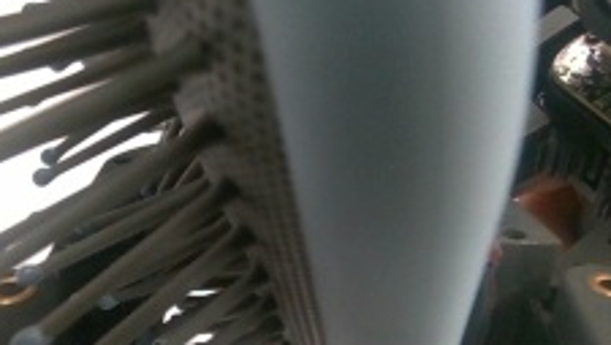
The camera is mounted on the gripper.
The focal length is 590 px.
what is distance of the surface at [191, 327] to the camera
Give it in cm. 7.3 cm
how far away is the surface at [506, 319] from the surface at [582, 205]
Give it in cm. 8.3 cm
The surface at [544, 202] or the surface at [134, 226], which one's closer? the surface at [134, 226]
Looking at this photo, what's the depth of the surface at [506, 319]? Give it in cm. 9.1 cm
